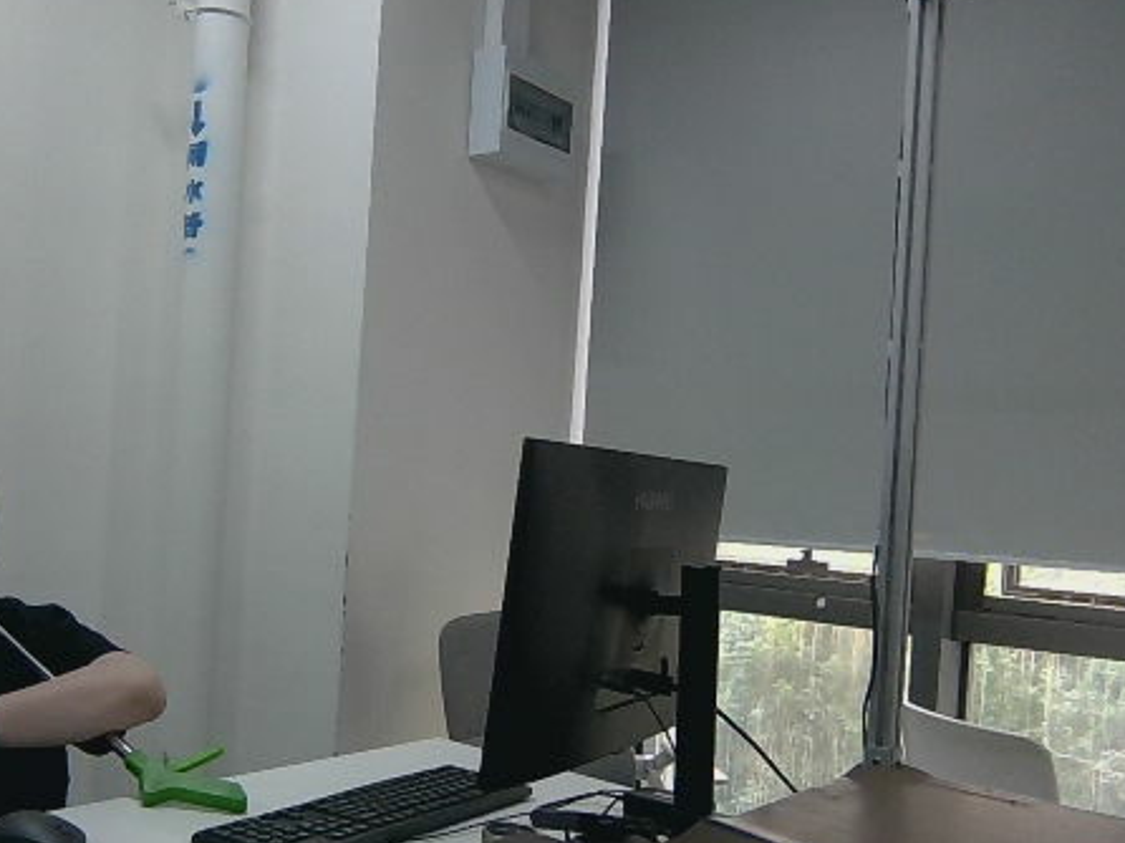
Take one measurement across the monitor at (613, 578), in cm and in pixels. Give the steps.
Actual span: about 31.4 cm
Edges: (597, 757), (625, 453)
Span in pixels = sqrt((625 - 597)^2 + (757 - 453)^2) = 305 px
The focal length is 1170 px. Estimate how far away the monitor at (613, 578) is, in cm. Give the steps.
Distance = focal length * actual span / span in pixels = 1170 * 31.4 / 305 = 120.5 cm
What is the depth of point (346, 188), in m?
2.523
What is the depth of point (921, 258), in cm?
132.8
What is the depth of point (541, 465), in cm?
105.7
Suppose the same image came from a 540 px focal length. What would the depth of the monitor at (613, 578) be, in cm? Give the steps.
Distance = focal length * actual span / span in pixels = 540 * 31.4 / 305 = 55.6 cm
